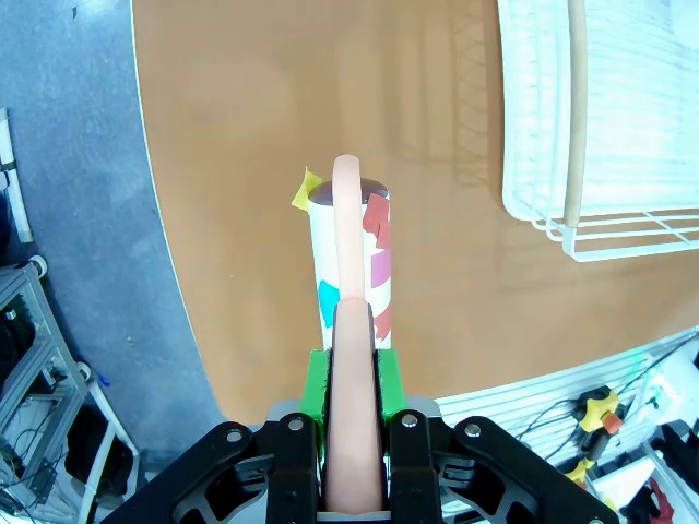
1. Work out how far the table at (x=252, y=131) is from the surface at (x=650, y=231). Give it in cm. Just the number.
53.8
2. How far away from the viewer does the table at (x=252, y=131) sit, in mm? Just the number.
360
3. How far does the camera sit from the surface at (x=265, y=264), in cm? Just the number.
41.8
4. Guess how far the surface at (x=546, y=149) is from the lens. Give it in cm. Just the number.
39.1
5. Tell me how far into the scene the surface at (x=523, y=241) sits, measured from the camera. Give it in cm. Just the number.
44.2
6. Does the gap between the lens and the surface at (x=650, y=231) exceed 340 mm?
yes
